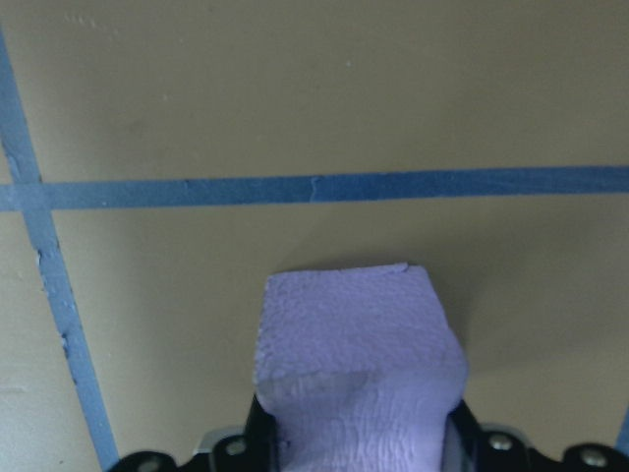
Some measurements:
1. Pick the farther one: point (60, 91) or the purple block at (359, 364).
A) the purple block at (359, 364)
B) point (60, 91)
B)
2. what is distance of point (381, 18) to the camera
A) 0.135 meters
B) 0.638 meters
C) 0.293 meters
A)
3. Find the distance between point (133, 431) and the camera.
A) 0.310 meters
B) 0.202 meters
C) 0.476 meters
B)
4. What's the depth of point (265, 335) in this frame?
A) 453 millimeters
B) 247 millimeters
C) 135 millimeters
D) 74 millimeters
C)
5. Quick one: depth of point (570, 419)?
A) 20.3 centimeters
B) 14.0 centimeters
A)
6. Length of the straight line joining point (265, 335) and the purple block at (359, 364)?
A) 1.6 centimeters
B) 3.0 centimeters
B)
